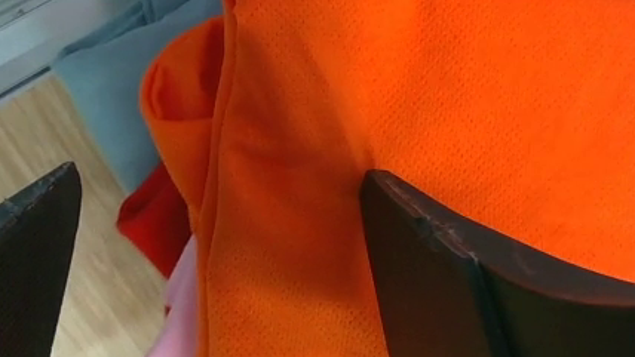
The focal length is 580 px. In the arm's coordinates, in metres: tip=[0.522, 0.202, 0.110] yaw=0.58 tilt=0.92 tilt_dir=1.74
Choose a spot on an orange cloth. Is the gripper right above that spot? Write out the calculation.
Orange cloth: at (539, 98)
Spot straight below the gripper: (225, 184)
Error right in the image ≈ 0.071 m
Error up in the image ≈ 0.021 m
Image right, in the arm's axes = (cos(yaw), sin(yaw)) = (cos(0.58), sin(0.58)) = (0.836, 0.548)
Image up, in the arm's axes = (-sin(yaw), cos(yaw)) = (-0.548, 0.836)
Move = error right × image right + error up × image up = 0.071 × (0.836, 0.548) + 0.021 × (-0.548, 0.836) = (0.048, 0.056) m
Goal = tip + move = (0.522, 0.202) + (0.048, 0.056) = (0.570, 0.258) m
Length of the move = √(0.048² + 0.056²) = 0.074 m
Lined up (within 0.02 m)? 0.074 ≥ 0.02, so no
